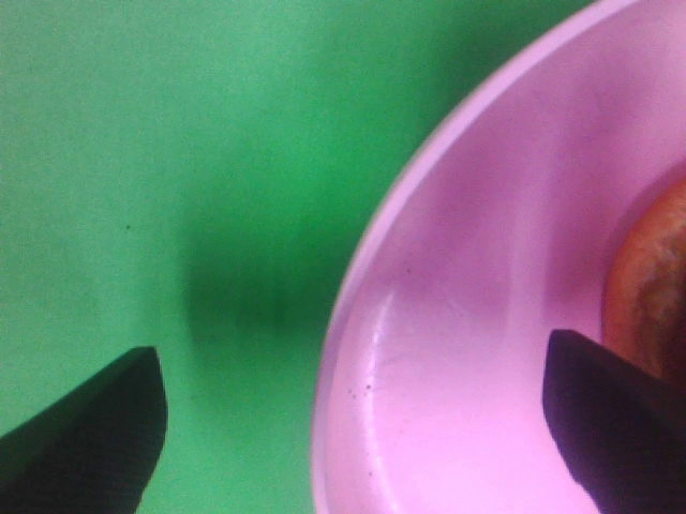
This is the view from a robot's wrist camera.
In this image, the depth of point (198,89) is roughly 13.4 cm.
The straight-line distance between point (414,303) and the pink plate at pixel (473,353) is 2.1 cm.
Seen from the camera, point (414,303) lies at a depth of 13.1 cm.
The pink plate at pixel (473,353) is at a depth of 13.6 cm.
